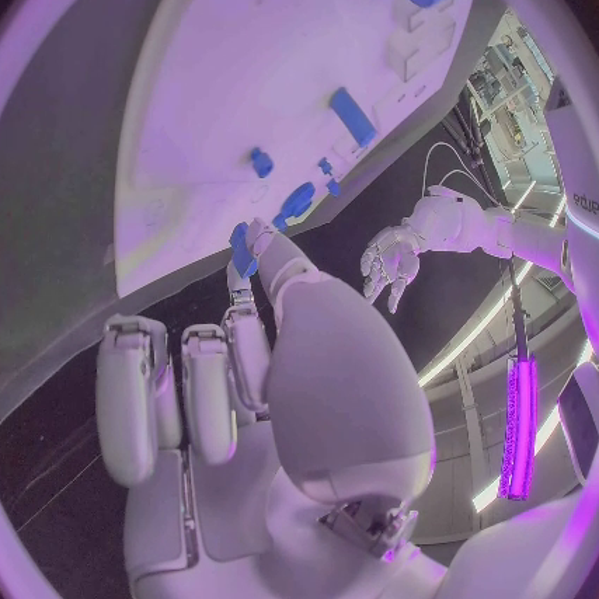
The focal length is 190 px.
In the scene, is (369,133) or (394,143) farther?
(394,143)

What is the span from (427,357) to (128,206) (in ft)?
4.990

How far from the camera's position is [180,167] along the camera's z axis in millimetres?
76

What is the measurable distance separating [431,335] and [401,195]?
0.808m

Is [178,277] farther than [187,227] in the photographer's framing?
Yes

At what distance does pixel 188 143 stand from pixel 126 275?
0.383 feet

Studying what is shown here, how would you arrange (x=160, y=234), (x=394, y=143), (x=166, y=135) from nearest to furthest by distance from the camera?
(x=166, y=135) → (x=160, y=234) → (x=394, y=143)

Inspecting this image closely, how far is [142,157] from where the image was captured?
2.15 inches

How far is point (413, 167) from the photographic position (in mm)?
656

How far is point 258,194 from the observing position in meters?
0.194

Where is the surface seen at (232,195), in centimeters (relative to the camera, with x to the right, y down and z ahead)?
(-6.1, -7.8, 15.9)

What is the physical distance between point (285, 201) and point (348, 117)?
0.163 meters

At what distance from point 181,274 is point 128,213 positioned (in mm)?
135

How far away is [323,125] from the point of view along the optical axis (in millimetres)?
134

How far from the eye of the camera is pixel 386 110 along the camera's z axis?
0.190 metres

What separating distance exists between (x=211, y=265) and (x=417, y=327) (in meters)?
1.240

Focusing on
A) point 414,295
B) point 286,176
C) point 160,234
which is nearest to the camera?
point 160,234

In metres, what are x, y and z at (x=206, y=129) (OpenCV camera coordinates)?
(-0.043, -0.066, 0.070)

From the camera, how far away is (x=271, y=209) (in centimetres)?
25.7

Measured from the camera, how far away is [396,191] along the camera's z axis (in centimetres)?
72.4

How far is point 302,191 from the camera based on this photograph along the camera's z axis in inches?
10.05

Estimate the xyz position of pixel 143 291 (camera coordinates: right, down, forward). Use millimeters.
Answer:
(-171, -9, 164)

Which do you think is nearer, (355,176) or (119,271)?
(119,271)
